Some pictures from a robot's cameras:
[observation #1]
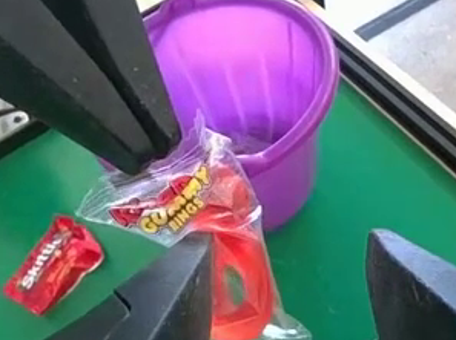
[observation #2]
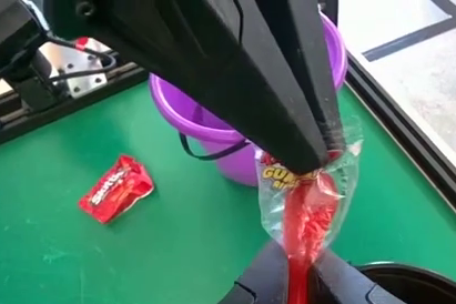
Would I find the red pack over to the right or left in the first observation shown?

left

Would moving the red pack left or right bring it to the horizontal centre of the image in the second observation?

right

